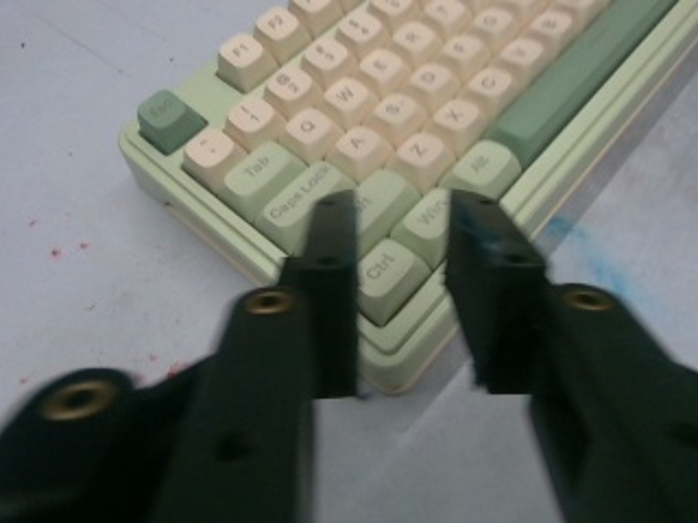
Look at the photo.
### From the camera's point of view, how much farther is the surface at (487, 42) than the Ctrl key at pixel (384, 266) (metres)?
0.040 meters

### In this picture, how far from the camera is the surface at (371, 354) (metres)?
0.131 meters

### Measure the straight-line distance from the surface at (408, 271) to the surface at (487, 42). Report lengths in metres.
0.101 meters

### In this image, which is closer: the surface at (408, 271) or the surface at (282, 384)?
the surface at (282, 384)

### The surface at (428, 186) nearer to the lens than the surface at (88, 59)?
yes

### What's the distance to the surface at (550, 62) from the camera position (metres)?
0.168 meters

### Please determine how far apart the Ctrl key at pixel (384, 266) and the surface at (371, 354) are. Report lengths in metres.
0.025 meters

